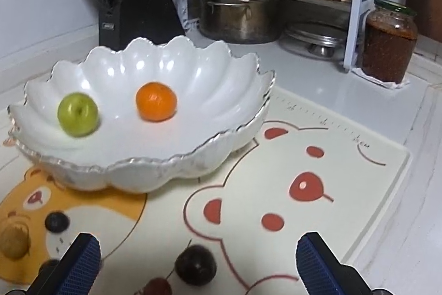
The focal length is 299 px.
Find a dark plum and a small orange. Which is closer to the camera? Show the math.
Dark plum: at (195, 265), depth ≈ 18.7 cm
Small orange: at (157, 101), depth ≈ 32.7 cm
Depths: 18.7 < 32.7
Closer to the camera: dark plum
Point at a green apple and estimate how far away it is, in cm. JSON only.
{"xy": [77, 114], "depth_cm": 29.5}
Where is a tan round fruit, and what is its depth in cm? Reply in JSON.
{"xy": [15, 240], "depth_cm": 20.1}
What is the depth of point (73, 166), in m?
0.200
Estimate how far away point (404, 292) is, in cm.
17.1
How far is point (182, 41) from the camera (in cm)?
40.4
